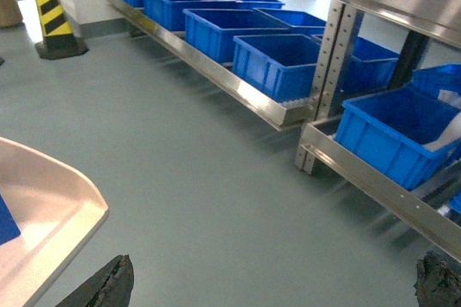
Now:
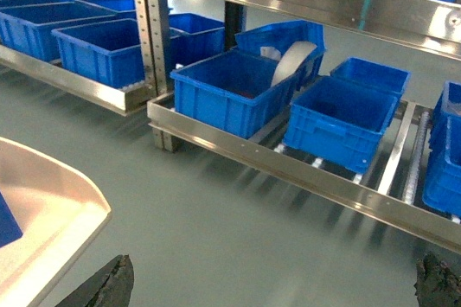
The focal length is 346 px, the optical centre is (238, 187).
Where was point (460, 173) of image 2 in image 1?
out of view
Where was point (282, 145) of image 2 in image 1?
[447, 207]
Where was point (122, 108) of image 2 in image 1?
[278, 122]
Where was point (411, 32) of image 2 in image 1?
out of view
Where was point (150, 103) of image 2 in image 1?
[309, 124]
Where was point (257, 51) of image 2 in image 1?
[434, 93]
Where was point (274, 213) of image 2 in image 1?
[408, 273]
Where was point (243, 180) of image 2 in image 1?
[379, 225]
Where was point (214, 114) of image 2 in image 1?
[378, 154]
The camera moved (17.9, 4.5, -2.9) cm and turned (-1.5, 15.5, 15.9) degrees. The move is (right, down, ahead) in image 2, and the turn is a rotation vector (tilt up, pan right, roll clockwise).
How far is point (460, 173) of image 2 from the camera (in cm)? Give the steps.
In image 1: out of view, so can't triangulate
Depth by eye ~ 96.8 cm
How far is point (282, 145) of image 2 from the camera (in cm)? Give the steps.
In image 1: (447, 207)
Lens distortion: small
Without the rotation = (447, 207) rotated by (1.5, -15.5, -15.9) degrees = (333, 157)
Parallax in x = 333 - 282 = 51 px
Pixels from centre = 333 - 238 = 95 px
Depth = (focal length * move right - pixels from centre * move ahead) / parallax = (346 * 17.9 - 95 * (-2.9)) / 51 = (6193.4 - (-275.5)) / 51 = 6468.9 / 51 = 126.8 cm
